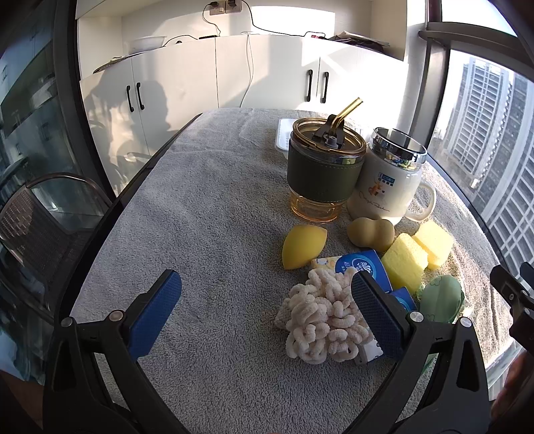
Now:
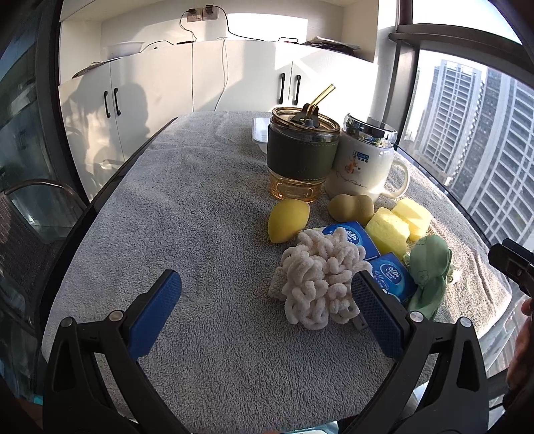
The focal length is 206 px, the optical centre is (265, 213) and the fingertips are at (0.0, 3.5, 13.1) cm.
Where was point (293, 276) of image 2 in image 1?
[297, 317]
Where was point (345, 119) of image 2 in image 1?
[372, 133]
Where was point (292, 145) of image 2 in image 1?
[313, 167]
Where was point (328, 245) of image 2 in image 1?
[336, 288]
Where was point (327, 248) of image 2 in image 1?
[334, 291]
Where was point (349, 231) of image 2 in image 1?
[365, 263]
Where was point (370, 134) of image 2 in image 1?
[398, 154]
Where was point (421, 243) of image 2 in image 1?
[435, 283]
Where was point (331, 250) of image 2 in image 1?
[339, 293]
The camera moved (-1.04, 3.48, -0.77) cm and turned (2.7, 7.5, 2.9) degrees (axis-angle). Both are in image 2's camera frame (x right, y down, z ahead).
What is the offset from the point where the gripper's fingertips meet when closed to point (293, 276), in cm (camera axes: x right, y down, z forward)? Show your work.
In image 1: (297, 317)
Lens distortion: too large to triangulate
Estimated depth ~ 13.6 cm
Right of the camera ~ 2.0 cm
Down from the camera ~ 4.3 cm
Offset = (right, down, depth) - fingertips = (2.0, 4.3, 13.6) - (0.0, 3.5, 13.1) = (2.0, 0.8, 0.5) cm
If I closed now, would that point be between the fingertips? yes
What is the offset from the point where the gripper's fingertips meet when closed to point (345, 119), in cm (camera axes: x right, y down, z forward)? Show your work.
In image 1: (372, 133)
Lens distortion: too large to triangulate
Estimated depth ~ 23.2 cm
Right of the camera ~ 10.3 cm
Down from the camera ~ -12.2 cm
Offset = (right, down, depth) - fingertips = (10.3, -12.2, 23.2) - (0.0, 3.5, 13.1) = (10.3, -15.7, 10.1) cm
If I closed now, would that point be between the fingertips? no
